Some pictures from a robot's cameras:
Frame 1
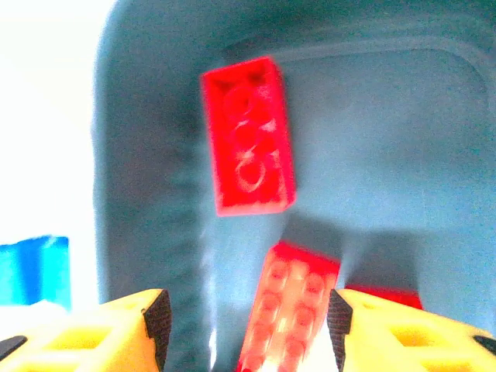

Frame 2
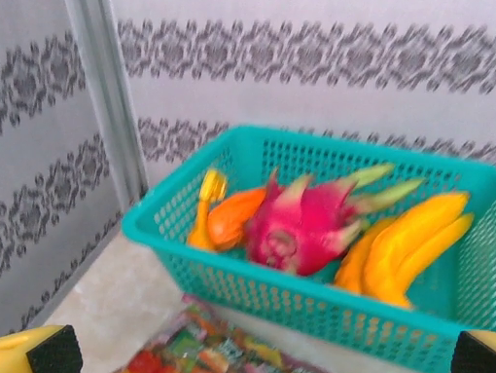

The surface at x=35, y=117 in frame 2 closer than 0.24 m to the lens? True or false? false
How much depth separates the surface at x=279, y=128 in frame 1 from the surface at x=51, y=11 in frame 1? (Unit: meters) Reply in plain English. Just about 0.074 m.
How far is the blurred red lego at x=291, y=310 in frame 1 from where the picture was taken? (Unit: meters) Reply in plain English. Roughly 0.135 m from the viewpoint.
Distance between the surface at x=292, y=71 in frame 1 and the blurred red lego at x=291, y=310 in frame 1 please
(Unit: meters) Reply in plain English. It comes to 0.111 m.
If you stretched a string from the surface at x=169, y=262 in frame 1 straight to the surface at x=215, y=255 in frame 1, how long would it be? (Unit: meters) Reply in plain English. Roughly 0.029 m.
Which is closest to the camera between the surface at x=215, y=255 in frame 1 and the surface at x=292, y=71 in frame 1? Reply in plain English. The surface at x=292, y=71 in frame 1 is nearer.
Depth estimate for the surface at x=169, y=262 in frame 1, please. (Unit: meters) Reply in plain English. I'd estimate 0.148 m.
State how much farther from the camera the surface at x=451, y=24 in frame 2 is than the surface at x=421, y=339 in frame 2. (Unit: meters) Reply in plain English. The surface at x=451, y=24 in frame 2 is farther by 0.141 m.
